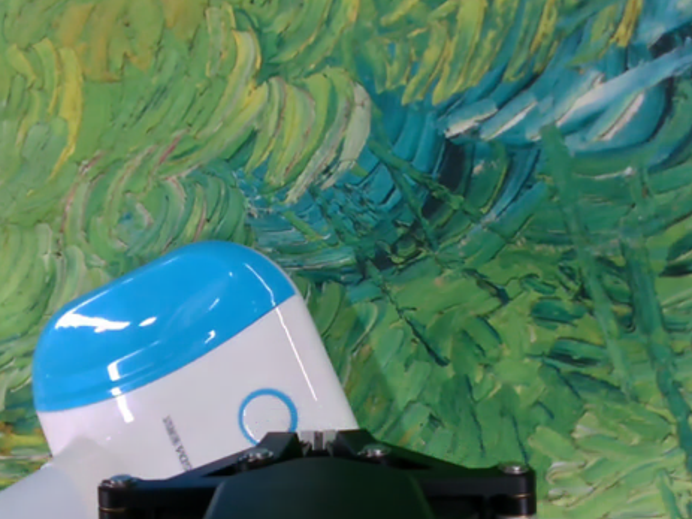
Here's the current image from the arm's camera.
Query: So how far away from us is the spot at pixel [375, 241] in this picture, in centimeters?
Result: 30.0 centimeters
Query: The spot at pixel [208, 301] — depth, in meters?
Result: 0.302 meters
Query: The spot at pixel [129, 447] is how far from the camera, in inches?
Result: 12.2 inches
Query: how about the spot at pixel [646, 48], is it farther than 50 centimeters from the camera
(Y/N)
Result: N
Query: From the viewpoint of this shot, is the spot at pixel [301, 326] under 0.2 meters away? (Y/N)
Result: N
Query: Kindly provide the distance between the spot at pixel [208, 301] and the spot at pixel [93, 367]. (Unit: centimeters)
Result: 6.9 centimeters
